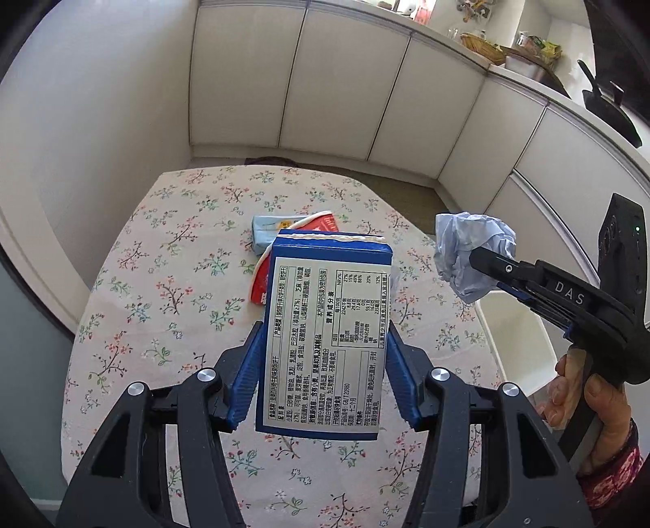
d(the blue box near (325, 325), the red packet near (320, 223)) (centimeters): 20.1
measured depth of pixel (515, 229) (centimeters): 69.7
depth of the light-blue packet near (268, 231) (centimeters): 34.3
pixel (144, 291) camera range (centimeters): 26.9
